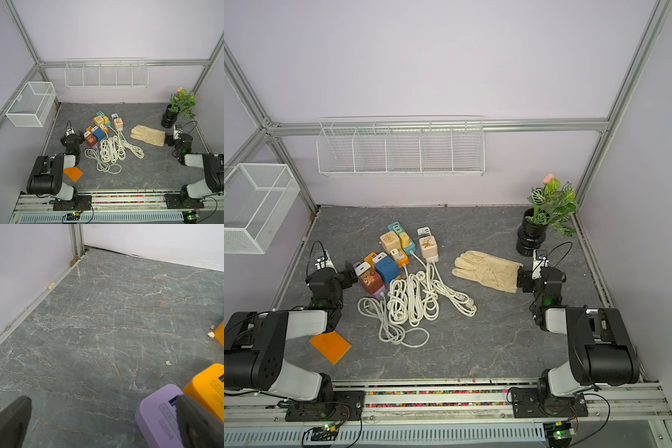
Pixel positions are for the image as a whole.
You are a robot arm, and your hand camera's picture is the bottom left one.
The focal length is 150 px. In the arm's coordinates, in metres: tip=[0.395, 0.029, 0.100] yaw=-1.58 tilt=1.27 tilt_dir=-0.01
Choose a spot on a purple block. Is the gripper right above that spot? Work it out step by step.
Purple block: pixel (155, 416)
Spot straight below the gripper: (100, 436)
Gap right in the image ≈ 0.052 m
Gap up in the image ≈ 0.008 m
Image right, in the arm's axes = (cos(yaw), sin(yaw)) = (cos(-1.58), sin(-1.58)) = (-0.009, -1.000)
Image up, in the arm's axes = (-sin(yaw), cos(yaw)) = (1.000, -0.009)
Move = gap right · image right + gap up · image up = 0.052 · (-0.009, -1.000) + 0.008 · (1.000, -0.009) = (0.008, -0.052) m
New position = tip + move = (0.395, 0.029) + (0.008, -0.052) = (0.403, -0.023) m
Length of the move = √(0.008² + (-0.052)²) = 0.053 m
Lined up (within 0.02 m)? 0.053 ≥ 0.02, so no
